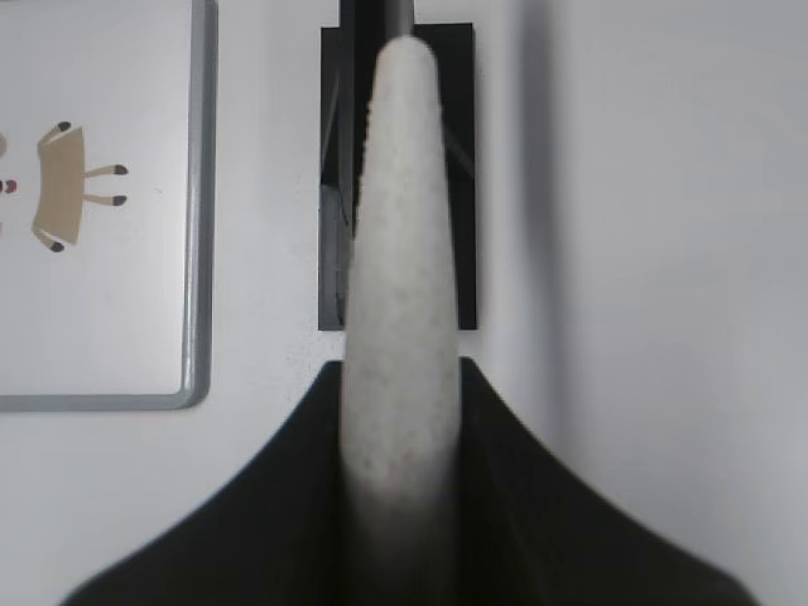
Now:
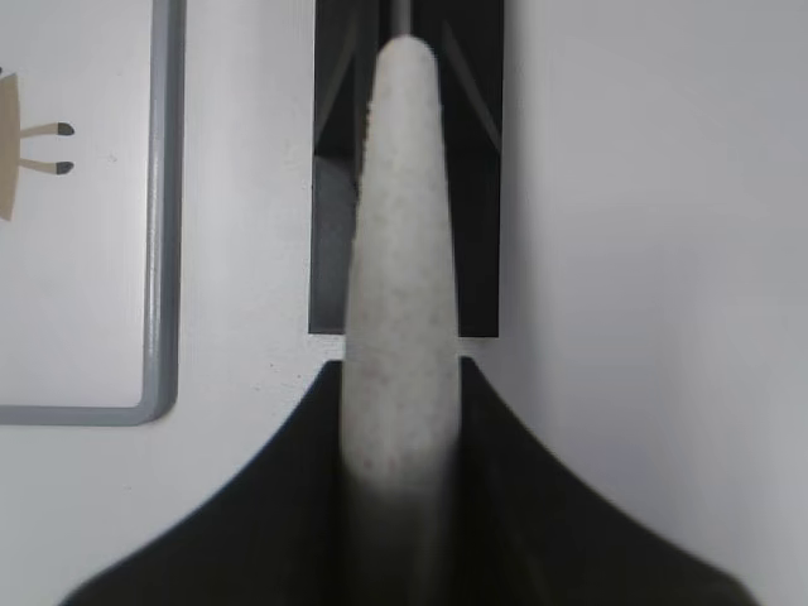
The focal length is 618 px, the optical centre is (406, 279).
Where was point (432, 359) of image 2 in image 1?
moved
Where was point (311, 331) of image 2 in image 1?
[320, 328]
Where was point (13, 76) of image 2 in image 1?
[79, 129]
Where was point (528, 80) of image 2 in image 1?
[495, 117]
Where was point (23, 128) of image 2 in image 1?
[87, 170]
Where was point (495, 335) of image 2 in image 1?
[474, 328]
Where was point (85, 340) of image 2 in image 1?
[134, 340]
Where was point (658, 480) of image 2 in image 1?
[620, 451]
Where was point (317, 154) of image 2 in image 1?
[323, 183]
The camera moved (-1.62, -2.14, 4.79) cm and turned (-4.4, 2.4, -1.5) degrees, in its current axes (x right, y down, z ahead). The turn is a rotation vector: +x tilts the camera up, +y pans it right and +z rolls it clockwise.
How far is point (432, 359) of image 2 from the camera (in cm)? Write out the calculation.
Same point in image 1: it moved, so can't triangulate
Estimated depth ≈ 8.8 cm
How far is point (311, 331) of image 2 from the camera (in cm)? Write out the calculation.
Same point in image 1: (320, 328)
Lens distortion: small
Without the rotation = (320, 328) rotated by (4.4, -2.4, 1.5) degrees = (293, 278)
Parallax in y = 278 - 331 = -53 px
Pixels from centre = 278 - 279 = -1 px
Depth = (focal length · move down - pixels from centre · move ahead) / parallax = (618 · (-2.14) - (-1) · 4.79) / (-53) = (-1322.52 - (-4.79)) / (-53) = -1317.73 / (-53) = 24.9 cm
